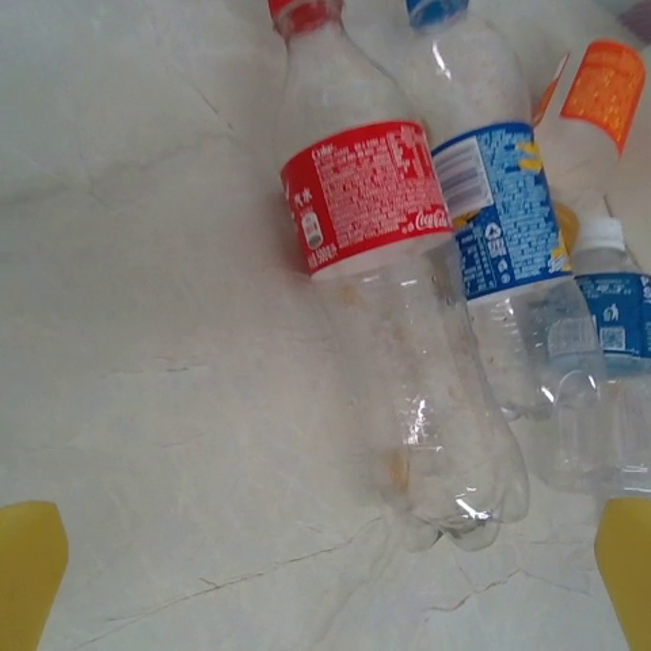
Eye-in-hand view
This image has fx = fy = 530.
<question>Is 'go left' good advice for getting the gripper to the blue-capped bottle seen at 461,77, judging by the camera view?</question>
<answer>no</answer>
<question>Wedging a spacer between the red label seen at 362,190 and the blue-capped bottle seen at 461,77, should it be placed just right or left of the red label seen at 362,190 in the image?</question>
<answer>right</answer>
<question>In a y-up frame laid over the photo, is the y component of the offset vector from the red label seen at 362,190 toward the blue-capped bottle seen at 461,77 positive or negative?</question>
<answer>positive</answer>
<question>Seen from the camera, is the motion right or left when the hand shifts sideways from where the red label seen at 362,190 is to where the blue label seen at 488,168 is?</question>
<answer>right</answer>
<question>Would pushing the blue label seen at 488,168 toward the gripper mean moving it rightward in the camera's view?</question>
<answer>no</answer>
